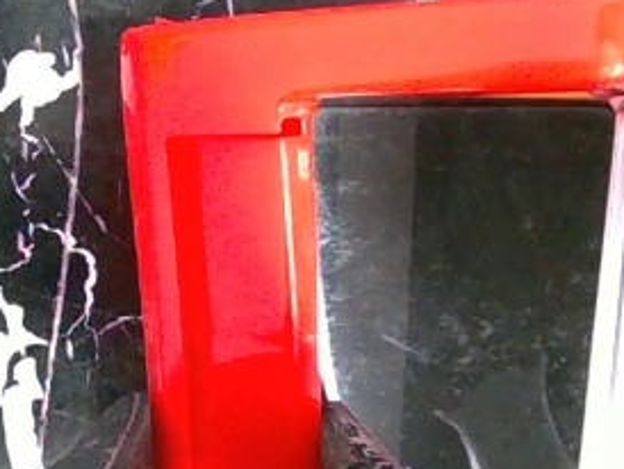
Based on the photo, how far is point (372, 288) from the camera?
0.568 ft

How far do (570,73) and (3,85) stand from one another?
9.0 cm

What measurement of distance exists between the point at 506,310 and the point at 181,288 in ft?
0.230

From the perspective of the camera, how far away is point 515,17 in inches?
4.18

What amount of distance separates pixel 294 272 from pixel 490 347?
0.060m

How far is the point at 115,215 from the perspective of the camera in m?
0.156

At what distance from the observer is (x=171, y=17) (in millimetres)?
155

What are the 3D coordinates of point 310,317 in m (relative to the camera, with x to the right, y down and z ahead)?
(0.000, 0.012, 0.131)

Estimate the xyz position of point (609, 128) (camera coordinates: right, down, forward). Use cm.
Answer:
(5.2, -1.8, 16.2)

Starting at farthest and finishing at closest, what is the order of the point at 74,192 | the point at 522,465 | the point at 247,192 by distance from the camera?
the point at 522,465, the point at 74,192, the point at 247,192

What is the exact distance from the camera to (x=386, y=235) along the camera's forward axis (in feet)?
0.562

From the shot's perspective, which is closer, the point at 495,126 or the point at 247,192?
the point at 247,192

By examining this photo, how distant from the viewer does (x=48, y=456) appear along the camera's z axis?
6.17 inches

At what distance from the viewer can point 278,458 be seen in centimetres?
13.0

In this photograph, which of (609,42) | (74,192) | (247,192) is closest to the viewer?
(609,42)

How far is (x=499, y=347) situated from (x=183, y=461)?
0.069 m

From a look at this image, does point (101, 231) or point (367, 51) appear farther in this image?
point (101, 231)

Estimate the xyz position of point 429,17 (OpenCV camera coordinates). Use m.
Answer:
(0.014, -0.026, 0.110)

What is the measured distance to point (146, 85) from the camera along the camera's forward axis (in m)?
0.123

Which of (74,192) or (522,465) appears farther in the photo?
(522,465)

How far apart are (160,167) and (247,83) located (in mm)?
17

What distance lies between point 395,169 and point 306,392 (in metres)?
0.055

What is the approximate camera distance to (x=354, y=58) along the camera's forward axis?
0.114 metres
